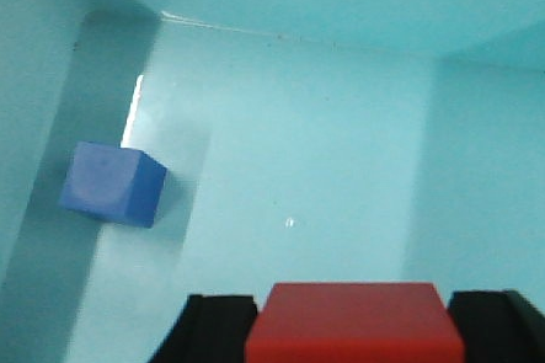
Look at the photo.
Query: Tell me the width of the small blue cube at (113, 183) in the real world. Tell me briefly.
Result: In reality, the small blue cube at (113, 183) is 4.6 cm wide.
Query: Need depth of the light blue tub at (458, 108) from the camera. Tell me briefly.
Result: The light blue tub at (458, 108) has a depth from the camera of 35.0 cm.
